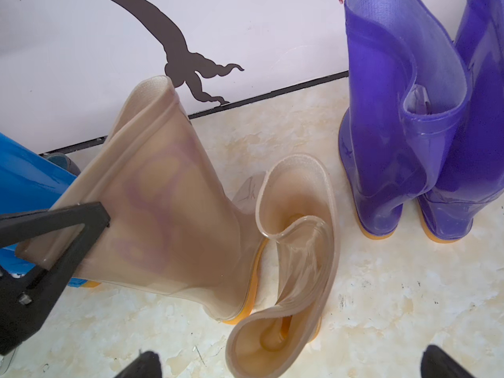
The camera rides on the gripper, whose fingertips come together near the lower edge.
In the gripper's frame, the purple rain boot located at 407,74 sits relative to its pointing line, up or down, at 8.5 centimeters up.
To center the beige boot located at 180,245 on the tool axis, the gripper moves 11.0 centimeters left and 5.6 centimeters down.
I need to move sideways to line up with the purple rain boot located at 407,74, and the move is 8.7 centimeters right.
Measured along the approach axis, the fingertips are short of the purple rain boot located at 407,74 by 16.3 centimeters.
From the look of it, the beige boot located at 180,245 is 26.2 centimeters from the camera.
